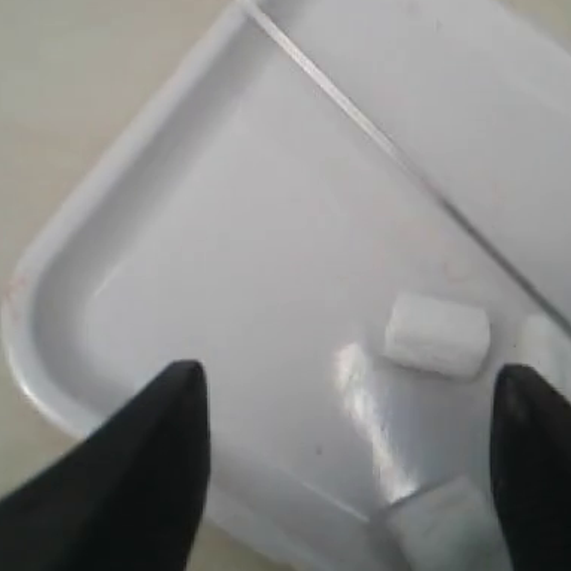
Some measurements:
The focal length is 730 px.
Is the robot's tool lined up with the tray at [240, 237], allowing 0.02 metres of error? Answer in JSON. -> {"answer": false}
